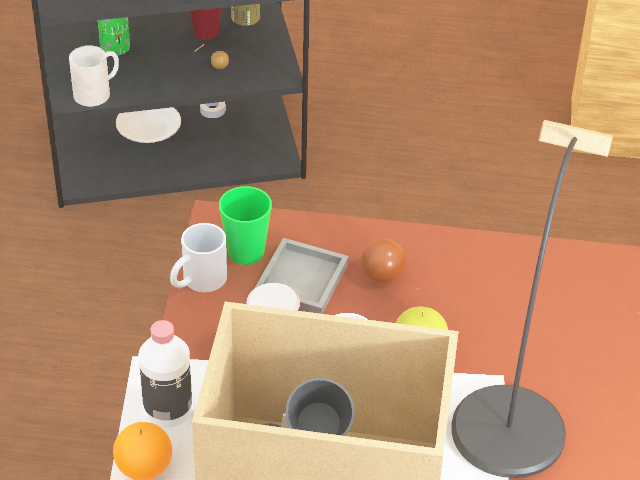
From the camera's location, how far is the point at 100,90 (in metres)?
3.28

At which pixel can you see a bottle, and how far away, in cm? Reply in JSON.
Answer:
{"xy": [165, 377], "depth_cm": 204.6}

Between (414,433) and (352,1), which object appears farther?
(352,1)

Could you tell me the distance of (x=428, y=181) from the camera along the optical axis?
3.55 meters

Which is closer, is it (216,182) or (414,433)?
(414,433)

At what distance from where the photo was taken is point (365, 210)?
3.48 meters

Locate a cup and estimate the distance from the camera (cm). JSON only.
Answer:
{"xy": [320, 407], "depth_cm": 199.1}

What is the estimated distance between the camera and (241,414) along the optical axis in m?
2.13

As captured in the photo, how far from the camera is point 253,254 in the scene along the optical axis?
233.0 centimetres

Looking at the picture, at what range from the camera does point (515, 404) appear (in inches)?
81.79

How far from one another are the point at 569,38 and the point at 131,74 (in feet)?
3.93

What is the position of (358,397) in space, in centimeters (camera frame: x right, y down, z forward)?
(5.1, 20.9, 206.3)

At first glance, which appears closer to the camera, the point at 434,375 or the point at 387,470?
the point at 387,470

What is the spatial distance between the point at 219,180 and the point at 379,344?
158.1 centimetres

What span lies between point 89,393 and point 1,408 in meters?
0.17

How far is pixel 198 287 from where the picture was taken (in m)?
2.30

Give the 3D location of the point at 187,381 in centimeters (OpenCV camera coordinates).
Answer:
(-17.7, 19.0, 208.1)

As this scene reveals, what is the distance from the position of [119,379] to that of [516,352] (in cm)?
112.0

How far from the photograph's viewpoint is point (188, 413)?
2125 millimetres
